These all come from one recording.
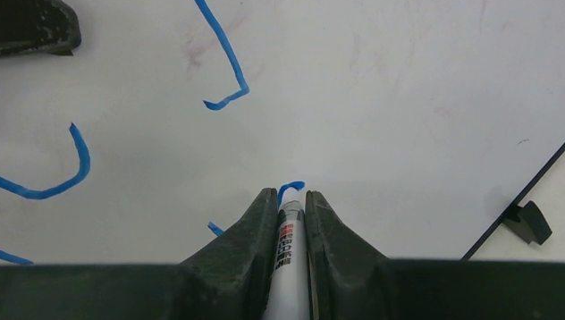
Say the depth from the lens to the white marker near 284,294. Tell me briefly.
The camera is 8.3 centimetres from the white marker near 284,294.
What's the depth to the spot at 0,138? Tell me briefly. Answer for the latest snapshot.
Estimated at 13.0 centimetres.
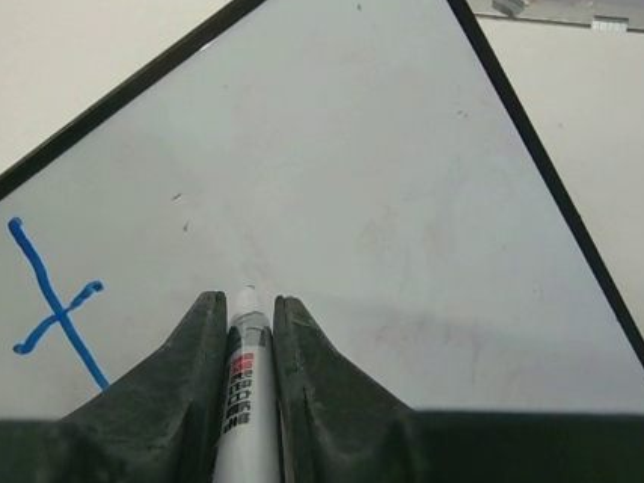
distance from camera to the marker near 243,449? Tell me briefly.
About 8.9 centimetres from the camera.
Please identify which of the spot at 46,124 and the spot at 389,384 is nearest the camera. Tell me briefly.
The spot at 389,384 is in front.
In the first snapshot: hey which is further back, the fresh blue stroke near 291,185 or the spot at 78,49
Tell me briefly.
The fresh blue stroke near 291,185 is more distant.
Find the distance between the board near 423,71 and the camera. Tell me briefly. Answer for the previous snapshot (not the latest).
I'd estimate 18.9 centimetres.
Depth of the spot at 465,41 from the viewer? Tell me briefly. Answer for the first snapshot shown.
That's 19.3 centimetres.
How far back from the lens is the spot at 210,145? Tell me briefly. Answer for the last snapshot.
Around 20.3 centimetres.
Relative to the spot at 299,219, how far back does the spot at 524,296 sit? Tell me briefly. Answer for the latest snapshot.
The spot at 524,296 is farther by 3.4 centimetres.
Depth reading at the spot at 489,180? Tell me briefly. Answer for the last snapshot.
That's 23.3 centimetres.
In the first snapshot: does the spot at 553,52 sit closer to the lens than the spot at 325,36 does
No.
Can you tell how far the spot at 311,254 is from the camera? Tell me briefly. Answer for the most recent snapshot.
Somewhere near 22.2 centimetres.
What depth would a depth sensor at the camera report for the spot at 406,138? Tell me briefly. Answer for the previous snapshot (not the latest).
It's roughly 20.0 centimetres from the lens.
